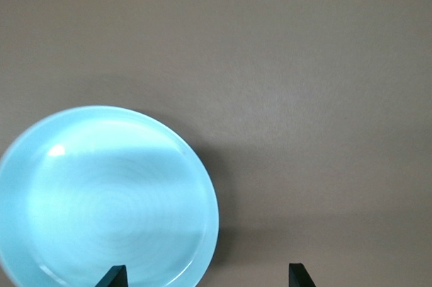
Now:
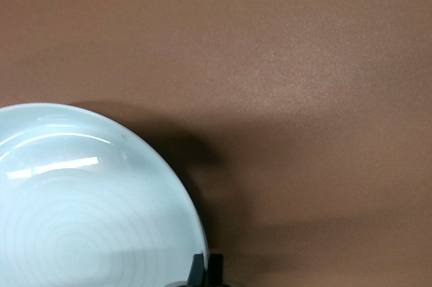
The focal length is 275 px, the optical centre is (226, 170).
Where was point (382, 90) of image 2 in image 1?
[312, 140]
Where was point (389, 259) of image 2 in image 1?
[310, 246]
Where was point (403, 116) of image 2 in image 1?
[323, 157]
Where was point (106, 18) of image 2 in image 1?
[151, 72]
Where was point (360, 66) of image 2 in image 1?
[301, 125]
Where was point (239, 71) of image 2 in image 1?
[230, 117]
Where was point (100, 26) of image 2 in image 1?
[146, 77]
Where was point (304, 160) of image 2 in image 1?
[264, 176]
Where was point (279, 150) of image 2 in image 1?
[249, 169]
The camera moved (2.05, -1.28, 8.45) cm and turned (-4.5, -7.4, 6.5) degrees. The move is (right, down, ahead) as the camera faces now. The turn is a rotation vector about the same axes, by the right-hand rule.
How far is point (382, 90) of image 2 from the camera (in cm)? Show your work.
Same point in image 1: (312, 140)
Lens distortion: small
Without the rotation = (312, 140) rotated by (4.5, 7.4, -6.5) degrees = (349, 104)
Shift in x = 349 - 382 = -33 px
Pixels from centre = 349 - 226 = 123 px
Depth = (focal length · move right - pixels from centre · move ahead) / shift = (275 · 2.05 - 123 · 8.45) / (-33) = (563.75 - 1039.35) / (-33) = -475.6 / (-33) = 14.4 cm
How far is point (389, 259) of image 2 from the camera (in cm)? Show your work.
Same point in image 1: (310, 246)
Lens distortion: small
Without the rotation = (310, 246) rotated by (4.5, 7.4, -6.5) degrees = (356, 214)
Shift in y = 214 - 259 = -45 px
Pixels from centre = 214 - 170 = 44 px
Depth = (focal length · move down - pixels from centre · move ahead) / shift = (275 · (-1.28) - 44 · 8.45) / (-45) = (-352 - 371.8) / (-45) = -723.8 / (-45) = 16.1 cm
